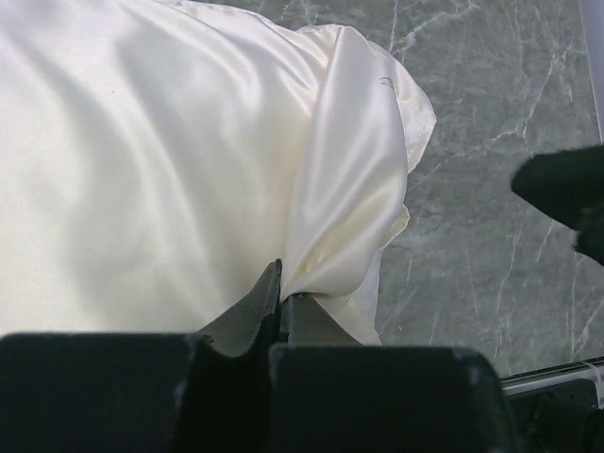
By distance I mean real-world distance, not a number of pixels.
Q: Could you work out the distance between the point at x=408, y=40 and the point at x=192, y=211? Answer in a sentence.
A: The vector from the point at x=408, y=40 to the point at x=192, y=211 has a length of 15.4 inches.
Q: Could you work out the distance between the point at x=200, y=258 and the point at x=296, y=394? Answer in a sentence.
A: The vector from the point at x=200, y=258 to the point at x=296, y=394 has a length of 8.2 inches.
Q: Could you work out the distance between the point at x=463, y=203 and the point at x=461, y=246? Answer in a sentence.
A: The vector from the point at x=463, y=203 to the point at x=461, y=246 has a length of 2.2 inches.
